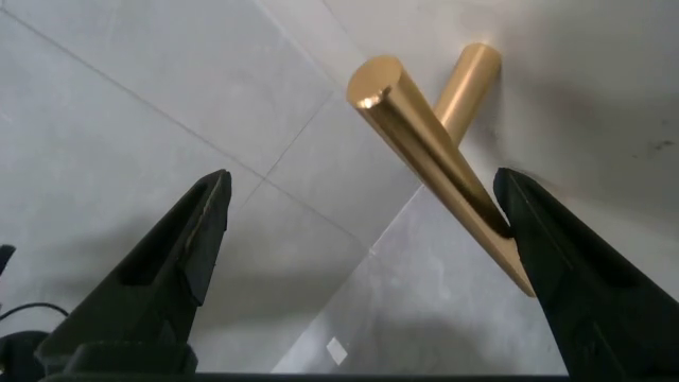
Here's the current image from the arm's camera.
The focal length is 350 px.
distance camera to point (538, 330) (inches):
24
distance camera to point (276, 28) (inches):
19
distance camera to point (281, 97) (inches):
21
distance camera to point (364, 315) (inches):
33
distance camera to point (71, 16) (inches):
15
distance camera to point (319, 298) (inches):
33
